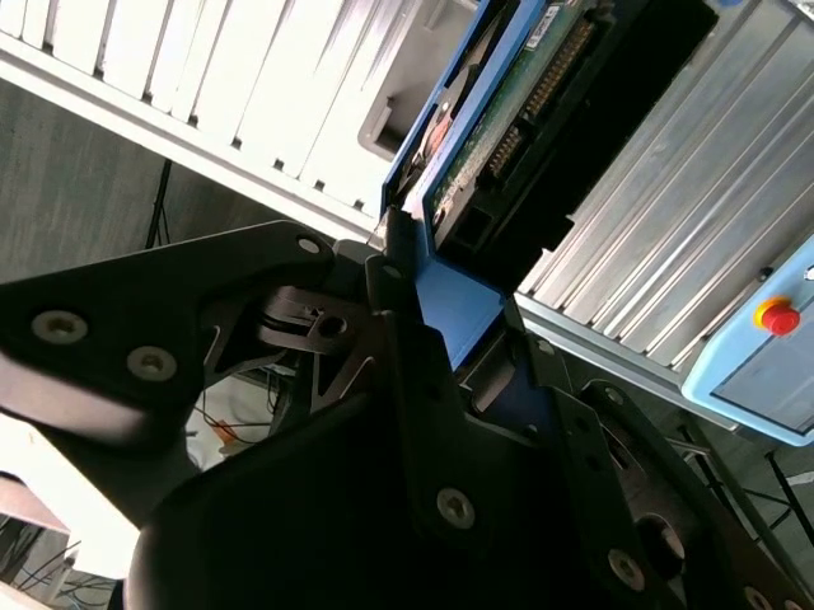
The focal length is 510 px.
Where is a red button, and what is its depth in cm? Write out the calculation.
Position in the image: (777, 314)
Edges: (767, 299), (785, 335)
Apparent size = √((785 − 767)² + (335 − 299)²) = 40 px
Actual size ≈ 3.6 cm
Depth = focal length × actual size ÷ apparent size = 510 × 3.6 ÷ 40 = 45.9 cm
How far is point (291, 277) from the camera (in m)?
0.102
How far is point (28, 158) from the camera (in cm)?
122.5
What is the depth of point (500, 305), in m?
0.133
